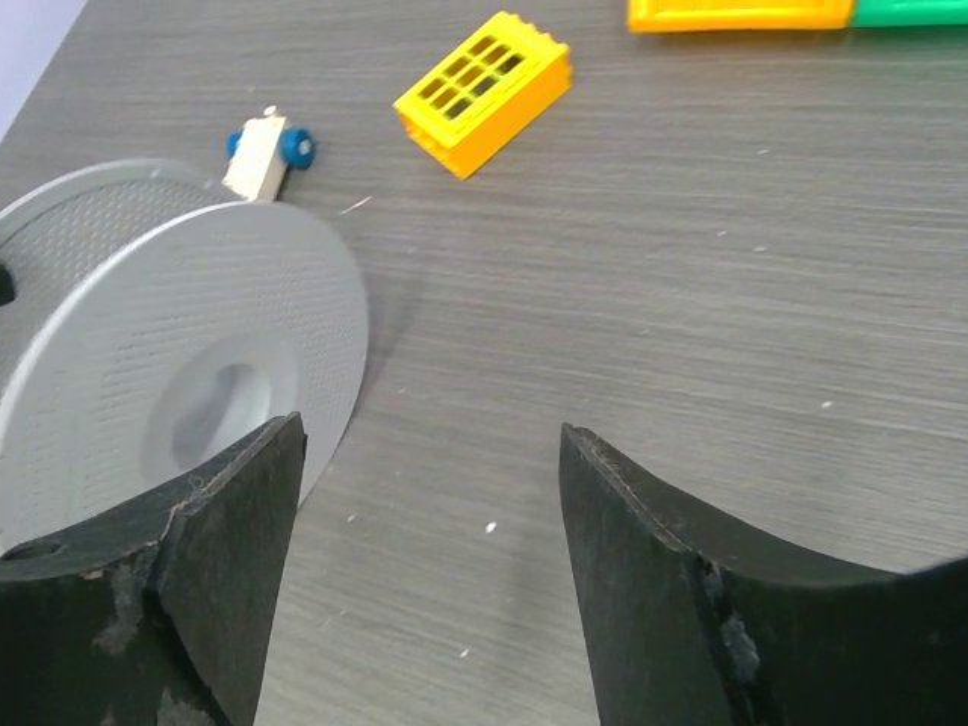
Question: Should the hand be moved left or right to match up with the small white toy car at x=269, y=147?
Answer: Left.

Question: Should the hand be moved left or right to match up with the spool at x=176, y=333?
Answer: Left.

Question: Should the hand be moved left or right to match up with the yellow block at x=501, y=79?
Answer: Right.

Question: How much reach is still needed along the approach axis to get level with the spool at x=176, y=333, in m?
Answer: 0.081 metres.

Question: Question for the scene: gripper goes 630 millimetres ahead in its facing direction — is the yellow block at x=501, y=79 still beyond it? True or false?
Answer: False.

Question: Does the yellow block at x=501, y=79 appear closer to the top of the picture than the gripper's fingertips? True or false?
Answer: True.

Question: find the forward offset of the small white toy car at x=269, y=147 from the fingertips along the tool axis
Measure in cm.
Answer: 33.0 centimetres.

